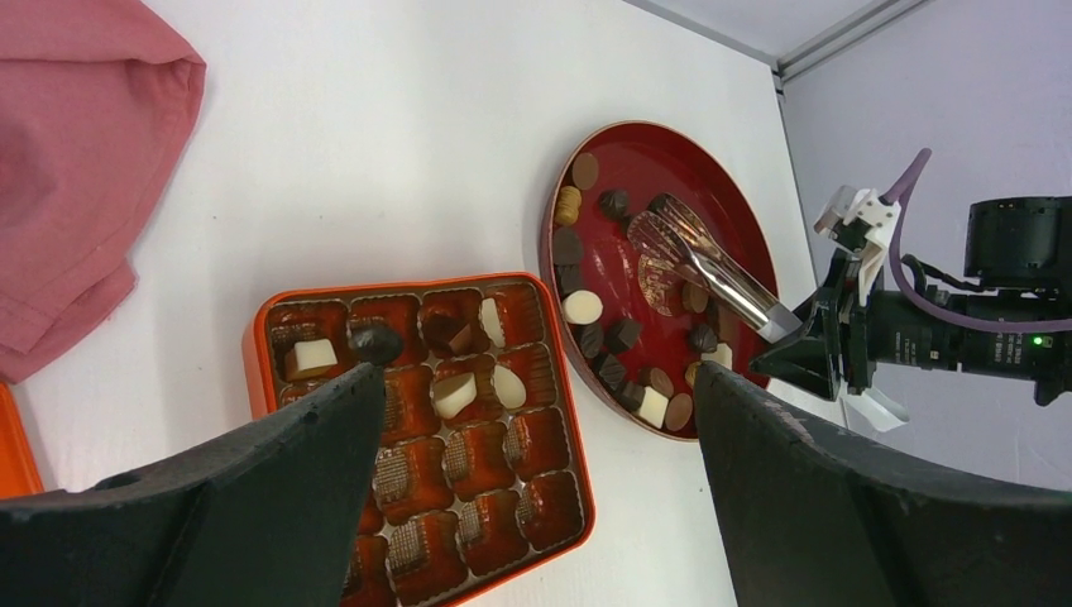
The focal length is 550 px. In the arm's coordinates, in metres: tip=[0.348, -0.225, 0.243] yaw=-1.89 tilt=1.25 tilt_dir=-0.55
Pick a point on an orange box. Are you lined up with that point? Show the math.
Orange box: pixel (482, 490)
Going straight down, the gripper lands at: (330, 429)
Error right in the picture ≈ 0.087 m
Error up in the picture ≈ -0.036 m
Picture right, in the arm's axes = (cos(yaw), sin(yaw)) = (cos(-1.89), sin(-1.89)) = (-0.314, -0.949)
Picture up, in the arm's axes = (-sin(yaw), cos(yaw)) = (0.949, -0.314)
Move = error right × picture right + error up × picture up = 0.087 × (-0.314, -0.949) + (-0.036) × (0.949, -0.314) = (-0.061, -0.071) m
Target = tip + move = (0.348, -0.225) + (-0.061, -0.071) = (0.287, -0.296) m
Length of the move = √((-0.061)² + (-0.071)²) = 0.094 m
Lined up (within 0.02 m)? 0.094 ≥ 0.02, so no
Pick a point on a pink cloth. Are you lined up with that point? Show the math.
Pink cloth: pixel (101, 72)
Going straight down, the gripper lands at: (330, 429)
Error right in the picture ≈ -0.137 m
Error up in the picture ≈ 0.163 m
Picture right, in the arm's axes = (cos(yaw), sin(yaw)) = (cos(-1.89), sin(-1.89)) = (-0.314, -0.949)
Picture up, in the arm's axes = (-sin(yaw), cos(yaw)) = (0.949, -0.314)
Move = error right × picture right + error up × picture up = -0.137 × (-0.314, -0.949) + 0.163 × (0.949, -0.314) = (0.198, 0.079) m
Target = tip + move = (0.348, -0.225) + (0.198, 0.079) = (0.546, -0.146) m
Length of the move = √(0.198² + 0.079²) = 0.213 m
Lined up (within 0.02 m)? 0.213 ≥ 0.02, so no
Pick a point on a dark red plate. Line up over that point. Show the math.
Dark red plate: pixel (652, 163)
Going straight down, the gripper lands at: (330, 429)
Error right in the picture ≈ 0.282 m
Error up in the picture ≈ 0.271 m
Picture right, in the arm's axes = (cos(yaw), sin(yaw)) = (cos(-1.89), sin(-1.89)) = (-0.314, -0.949)
Picture up, in the arm's axes = (-sin(yaw), cos(yaw)) = (0.949, -0.314)
Move = error right × picture right + error up × picture up = 0.282 × (-0.314, -0.949) + 0.271 × (0.949, -0.314) = (0.169, -0.353) m
Target = tip + move = (0.348, -0.225) + (0.169, -0.353) = (0.517, -0.578) m
Length of the move = √(0.169² + (-0.353)²) = 0.391 m
Lined up already (within 0.02 m)? 0.391 ≥ 0.02, so no
